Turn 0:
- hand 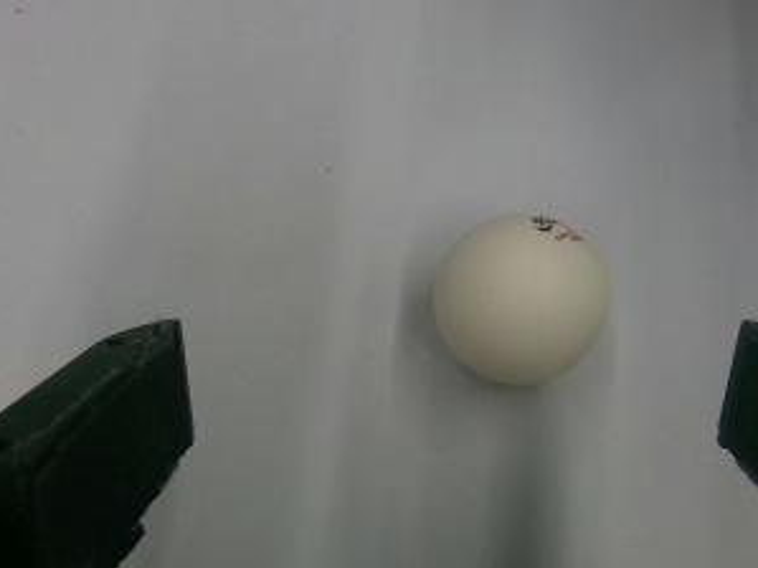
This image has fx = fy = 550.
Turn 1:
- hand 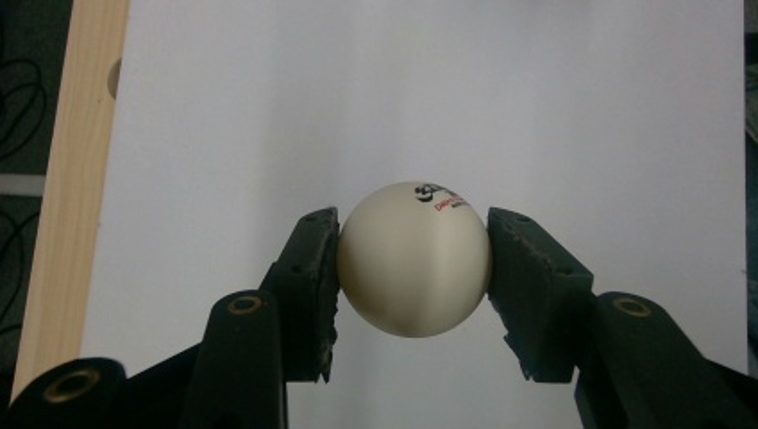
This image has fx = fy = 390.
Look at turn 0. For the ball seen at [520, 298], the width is 3.8 centimeters.
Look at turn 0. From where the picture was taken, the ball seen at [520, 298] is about 11.3 centimeters away.
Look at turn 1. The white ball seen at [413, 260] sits 7.5 centimeters from the camera.
